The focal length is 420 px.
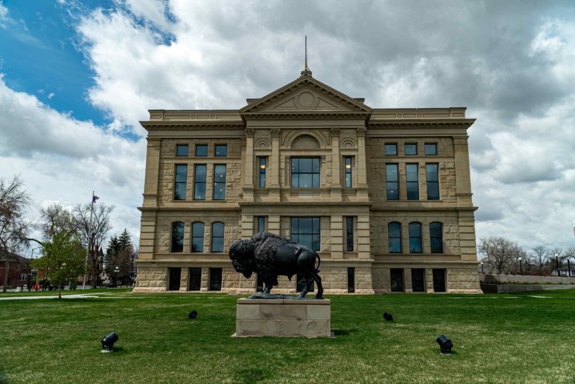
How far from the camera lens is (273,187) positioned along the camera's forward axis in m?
37.1

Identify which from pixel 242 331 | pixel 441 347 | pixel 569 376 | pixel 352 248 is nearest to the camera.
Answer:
pixel 569 376

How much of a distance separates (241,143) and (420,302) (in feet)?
74.1

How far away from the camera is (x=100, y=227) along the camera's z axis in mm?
71938

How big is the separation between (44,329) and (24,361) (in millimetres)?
5671

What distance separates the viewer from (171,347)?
1202 centimetres

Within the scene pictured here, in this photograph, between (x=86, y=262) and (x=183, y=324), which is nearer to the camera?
(x=183, y=324)

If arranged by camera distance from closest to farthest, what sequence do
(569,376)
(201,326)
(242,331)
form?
(569,376) → (242,331) → (201,326)

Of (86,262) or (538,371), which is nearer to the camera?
(538,371)

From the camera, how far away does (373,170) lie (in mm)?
40000

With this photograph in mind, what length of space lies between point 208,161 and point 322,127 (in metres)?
11.6

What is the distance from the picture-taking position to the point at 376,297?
30.8 m

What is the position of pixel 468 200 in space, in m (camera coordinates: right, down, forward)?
(16.91, 0.84, 39.22)

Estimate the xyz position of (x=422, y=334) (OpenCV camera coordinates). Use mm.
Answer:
(4490, 4742, 13922)

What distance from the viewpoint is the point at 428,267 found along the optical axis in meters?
38.5

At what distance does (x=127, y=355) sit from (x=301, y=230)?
26.6 metres

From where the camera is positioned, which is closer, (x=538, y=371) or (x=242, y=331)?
(x=538, y=371)

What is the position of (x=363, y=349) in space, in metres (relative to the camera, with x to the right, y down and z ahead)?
(2.08, 4.32, 11.52)

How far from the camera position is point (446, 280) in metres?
38.3

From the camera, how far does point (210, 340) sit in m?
12.9

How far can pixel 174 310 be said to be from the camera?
21.6 metres

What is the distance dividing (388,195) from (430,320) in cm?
2324

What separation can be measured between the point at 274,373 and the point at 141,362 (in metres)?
3.47
